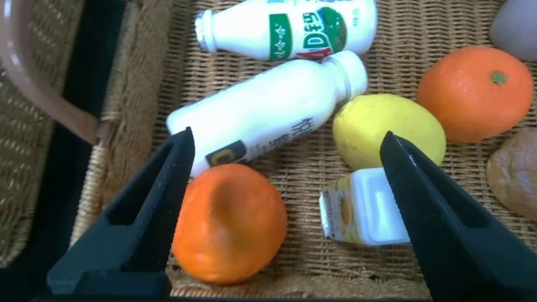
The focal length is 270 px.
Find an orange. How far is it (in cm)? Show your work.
Location: (476, 85)
Edges: (448, 54), (508, 129)
Apparent size = √((508 − 448)² + (129 − 54)²) = 96 px
Real size ≈ 7.1 cm
Distance = focal length × real size / apparent size = 270 × 7.1 / 96 = 20.0 cm
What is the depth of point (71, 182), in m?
0.229
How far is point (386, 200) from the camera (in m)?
0.142
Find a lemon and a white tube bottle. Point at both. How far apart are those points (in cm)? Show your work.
Lemon: at (375, 114), depth ≈ 18.3 cm
White tube bottle: at (277, 106), depth ≈ 19.2 cm
Offset across the image ≈ 6.6 cm
Depth offset = 19.2 − 18.3 = 0.9 cm
Distance = √(offset across the image² + depth offset²) = √(6.6² + 0.9²) = 6.7 cm
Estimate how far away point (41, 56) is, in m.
0.223
